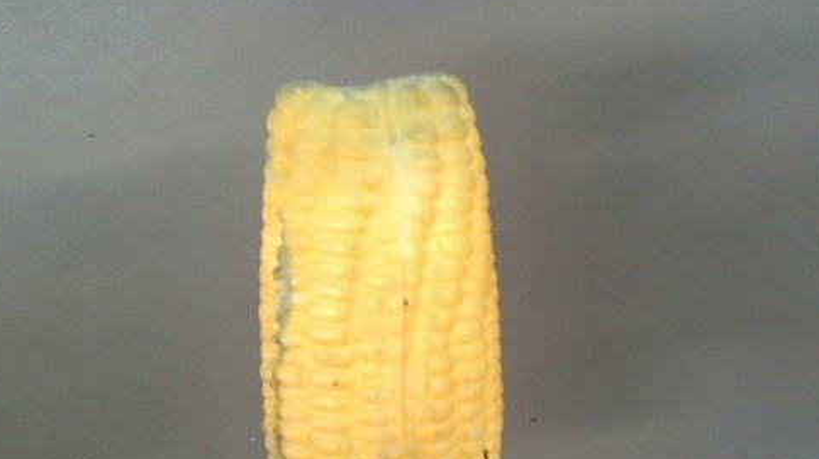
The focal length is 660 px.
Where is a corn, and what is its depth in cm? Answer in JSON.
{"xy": [377, 270], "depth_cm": 11.4}
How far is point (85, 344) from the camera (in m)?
0.287
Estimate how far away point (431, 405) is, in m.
0.120
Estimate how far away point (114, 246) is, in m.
0.270
